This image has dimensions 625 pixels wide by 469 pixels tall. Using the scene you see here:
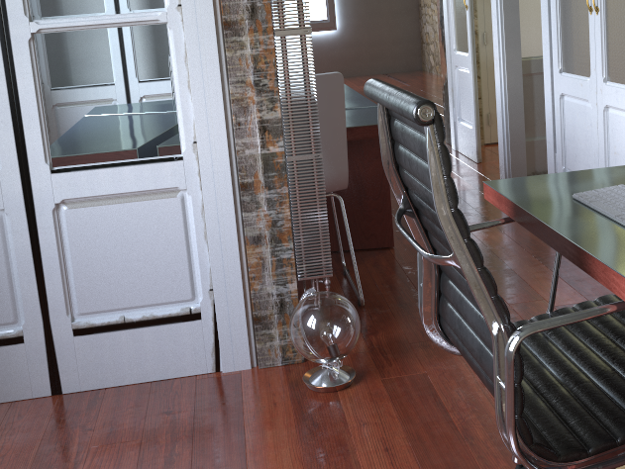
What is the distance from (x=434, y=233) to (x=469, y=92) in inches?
169

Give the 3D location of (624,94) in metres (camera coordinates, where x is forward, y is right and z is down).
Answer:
(3.48, 1.28, -0.57)

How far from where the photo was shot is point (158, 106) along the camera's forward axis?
9.00 ft

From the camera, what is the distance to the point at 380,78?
1179cm

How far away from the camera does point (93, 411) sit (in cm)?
280

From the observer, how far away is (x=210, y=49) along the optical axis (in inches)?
106

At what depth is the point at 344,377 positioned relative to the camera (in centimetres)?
277

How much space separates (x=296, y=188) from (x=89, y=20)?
2.66 feet

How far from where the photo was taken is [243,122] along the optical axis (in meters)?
2.75

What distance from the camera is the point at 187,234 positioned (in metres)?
2.86

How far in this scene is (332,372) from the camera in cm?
277

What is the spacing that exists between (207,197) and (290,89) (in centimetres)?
43

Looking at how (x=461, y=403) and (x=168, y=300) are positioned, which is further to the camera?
(x=168, y=300)

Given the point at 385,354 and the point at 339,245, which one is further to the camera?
the point at 339,245

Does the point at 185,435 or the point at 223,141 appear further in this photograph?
the point at 223,141

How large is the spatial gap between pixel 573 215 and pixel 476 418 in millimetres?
970

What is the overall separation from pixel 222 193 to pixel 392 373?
0.78 m

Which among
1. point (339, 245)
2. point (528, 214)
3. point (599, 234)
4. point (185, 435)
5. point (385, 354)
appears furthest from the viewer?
point (339, 245)

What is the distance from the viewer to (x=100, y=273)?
2.86 metres

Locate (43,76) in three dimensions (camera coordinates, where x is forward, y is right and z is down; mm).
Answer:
(2686, -816, -480)

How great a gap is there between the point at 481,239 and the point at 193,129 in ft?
5.99

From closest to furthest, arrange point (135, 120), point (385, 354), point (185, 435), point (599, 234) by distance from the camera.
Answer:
point (599, 234), point (185, 435), point (135, 120), point (385, 354)

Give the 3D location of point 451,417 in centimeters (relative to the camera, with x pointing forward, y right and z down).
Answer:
(251, 39, 51)
